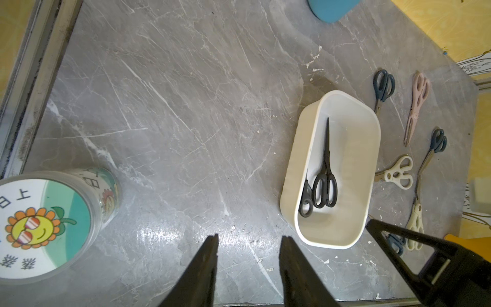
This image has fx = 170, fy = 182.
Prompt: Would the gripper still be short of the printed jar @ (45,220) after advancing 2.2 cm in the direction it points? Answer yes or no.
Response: yes

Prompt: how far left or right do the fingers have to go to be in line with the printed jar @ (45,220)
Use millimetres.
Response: 165 left

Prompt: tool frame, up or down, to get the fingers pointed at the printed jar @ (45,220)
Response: down

